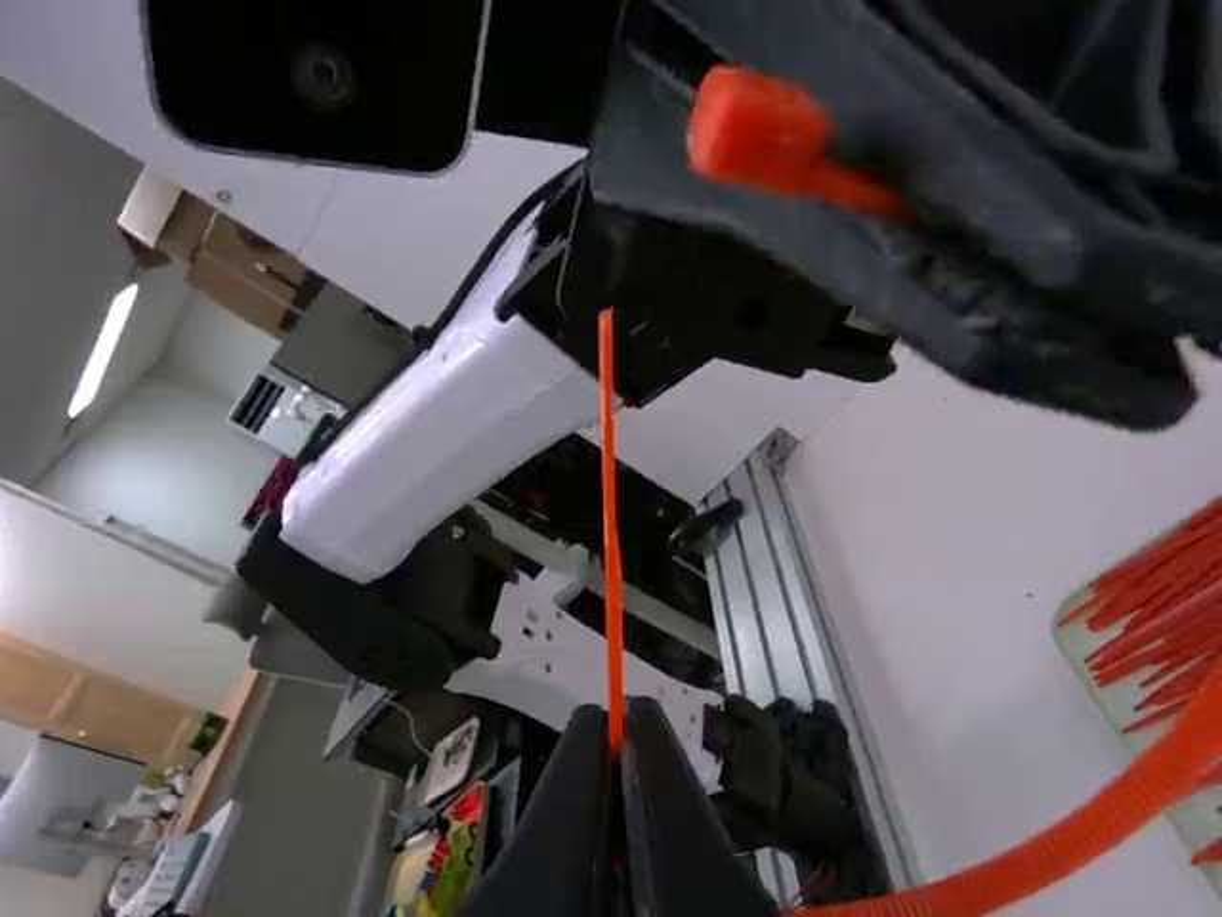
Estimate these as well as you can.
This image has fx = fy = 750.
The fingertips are 46.8 centimeters off the work surface.
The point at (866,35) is 50.4 centimeters above the work surface.
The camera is 52.4 centimeters above the work surface.
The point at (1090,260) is 49.3 centimeters above the work surface.
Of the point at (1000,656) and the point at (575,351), the point at (1000,656) is lower.
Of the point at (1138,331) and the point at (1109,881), the point at (1109,881) is lower.
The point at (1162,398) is 48.2 centimeters above the work surface.
